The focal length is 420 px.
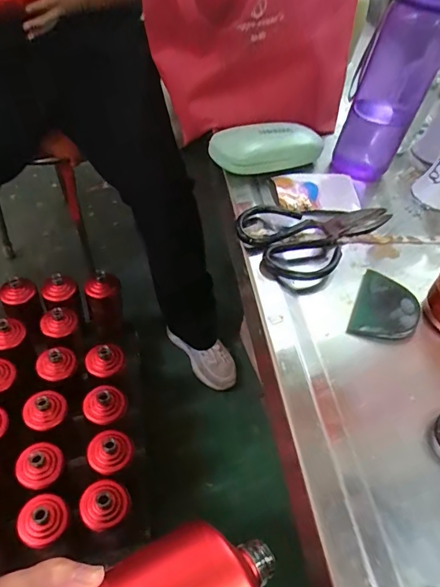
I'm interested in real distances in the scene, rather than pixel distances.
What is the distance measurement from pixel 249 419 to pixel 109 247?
75.2 centimetres

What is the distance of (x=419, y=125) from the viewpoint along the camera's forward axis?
0.636 m

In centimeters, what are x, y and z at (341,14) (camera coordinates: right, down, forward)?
(14.4, -33.5, 58.7)

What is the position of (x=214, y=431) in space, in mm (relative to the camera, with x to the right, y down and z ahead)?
(-16, 350, 1033)

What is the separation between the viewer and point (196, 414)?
1.064 meters

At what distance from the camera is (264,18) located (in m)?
0.514

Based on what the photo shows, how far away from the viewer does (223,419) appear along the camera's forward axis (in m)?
1.043

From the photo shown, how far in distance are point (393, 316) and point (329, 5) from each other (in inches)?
15.28

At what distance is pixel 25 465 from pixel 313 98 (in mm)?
698

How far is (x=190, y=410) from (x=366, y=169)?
0.727 meters

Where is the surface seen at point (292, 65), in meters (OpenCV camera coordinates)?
(0.084, -0.274, 0.573)

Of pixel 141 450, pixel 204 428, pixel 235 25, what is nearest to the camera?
pixel 235 25

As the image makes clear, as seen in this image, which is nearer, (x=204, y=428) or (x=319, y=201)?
(x=319, y=201)

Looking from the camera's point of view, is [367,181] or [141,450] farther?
[141,450]

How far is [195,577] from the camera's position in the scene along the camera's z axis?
0.766 feet

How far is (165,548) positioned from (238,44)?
51.9cm

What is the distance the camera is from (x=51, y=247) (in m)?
1.393

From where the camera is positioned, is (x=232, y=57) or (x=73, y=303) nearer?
(x=232, y=57)

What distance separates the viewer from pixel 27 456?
0.650 m

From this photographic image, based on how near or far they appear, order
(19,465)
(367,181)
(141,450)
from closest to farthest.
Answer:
(367,181), (19,465), (141,450)

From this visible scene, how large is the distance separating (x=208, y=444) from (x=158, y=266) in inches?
19.70

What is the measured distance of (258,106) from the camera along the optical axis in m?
0.620

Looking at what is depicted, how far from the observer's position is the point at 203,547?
9.80 inches
